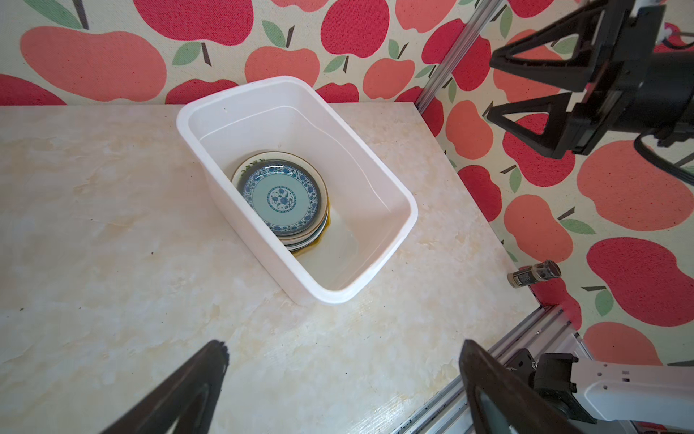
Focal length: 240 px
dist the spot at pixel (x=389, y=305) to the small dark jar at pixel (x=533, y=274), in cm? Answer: About 38.4 cm.
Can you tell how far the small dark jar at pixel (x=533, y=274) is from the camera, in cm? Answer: About 58.8 cm.
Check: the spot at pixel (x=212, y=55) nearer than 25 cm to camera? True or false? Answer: False.
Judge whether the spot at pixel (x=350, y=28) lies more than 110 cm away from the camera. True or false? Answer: False.
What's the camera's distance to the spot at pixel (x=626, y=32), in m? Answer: About 0.176 m.
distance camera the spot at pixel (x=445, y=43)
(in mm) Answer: About 744 mm.
